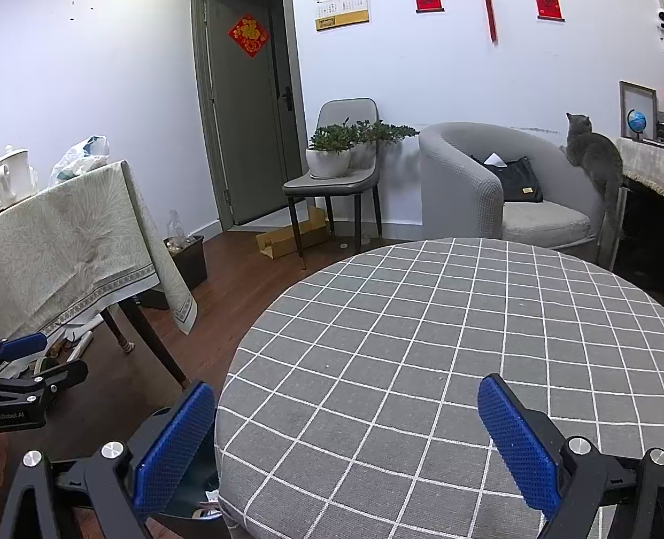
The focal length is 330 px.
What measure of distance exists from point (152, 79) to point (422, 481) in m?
2.389

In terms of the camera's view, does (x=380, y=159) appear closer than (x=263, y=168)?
Yes

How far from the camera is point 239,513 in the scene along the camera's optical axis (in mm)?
151

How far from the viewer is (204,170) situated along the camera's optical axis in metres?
2.264

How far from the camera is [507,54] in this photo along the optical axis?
117.8 centimetres

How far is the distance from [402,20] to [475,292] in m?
1.662

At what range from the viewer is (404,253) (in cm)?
44.4

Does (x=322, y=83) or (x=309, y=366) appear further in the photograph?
(x=322, y=83)

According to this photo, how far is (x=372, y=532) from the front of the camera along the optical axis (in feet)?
0.431

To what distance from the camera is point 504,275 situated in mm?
358

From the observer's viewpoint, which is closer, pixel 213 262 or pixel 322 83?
pixel 322 83

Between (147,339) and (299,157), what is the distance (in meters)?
2.460

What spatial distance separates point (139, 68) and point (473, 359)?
7.621 ft

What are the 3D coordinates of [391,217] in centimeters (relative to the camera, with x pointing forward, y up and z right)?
(186.4, 30.4, 33.9)

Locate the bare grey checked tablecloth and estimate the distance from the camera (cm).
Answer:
(453, 352), 25.6 cm

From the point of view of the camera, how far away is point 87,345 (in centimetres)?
122.7

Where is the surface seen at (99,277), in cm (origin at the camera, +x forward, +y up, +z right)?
(56.1, -1.1, -48.6)

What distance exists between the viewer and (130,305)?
0.721m
